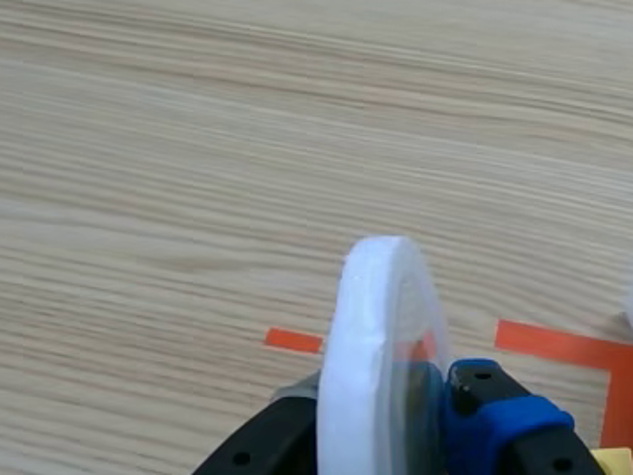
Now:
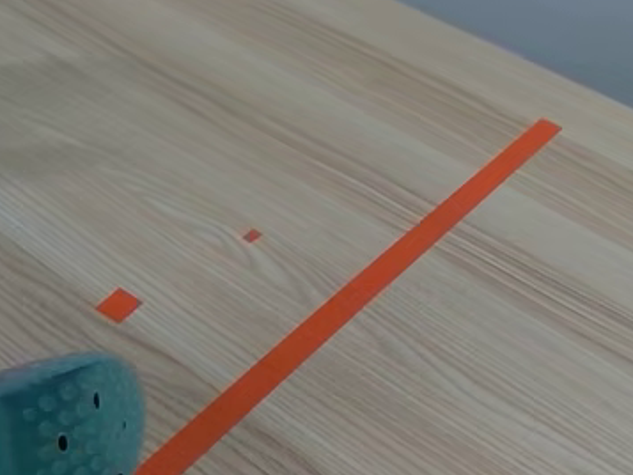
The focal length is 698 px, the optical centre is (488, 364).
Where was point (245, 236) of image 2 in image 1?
out of view
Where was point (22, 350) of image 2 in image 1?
out of view
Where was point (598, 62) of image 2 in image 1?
out of view
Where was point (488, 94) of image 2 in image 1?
out of view
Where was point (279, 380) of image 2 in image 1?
out of view
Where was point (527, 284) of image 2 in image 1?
[30, 27]
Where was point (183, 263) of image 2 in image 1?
out of view
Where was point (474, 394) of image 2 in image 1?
out of view
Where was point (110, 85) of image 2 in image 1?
out of view
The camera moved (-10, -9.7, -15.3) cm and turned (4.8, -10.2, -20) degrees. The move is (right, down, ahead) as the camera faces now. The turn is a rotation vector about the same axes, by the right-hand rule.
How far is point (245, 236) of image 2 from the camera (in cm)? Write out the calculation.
Same point in image 1: out of view, so can't triangulate
Depth: about 44.5 cm
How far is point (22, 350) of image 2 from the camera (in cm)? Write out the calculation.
Same point in image 1: out of view, so can't triangulate
Depth: about 37.9 cm
